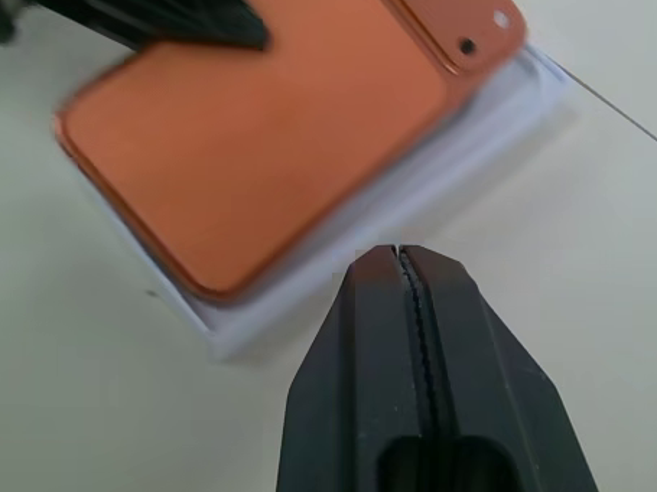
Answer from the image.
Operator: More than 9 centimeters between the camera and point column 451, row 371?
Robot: No.
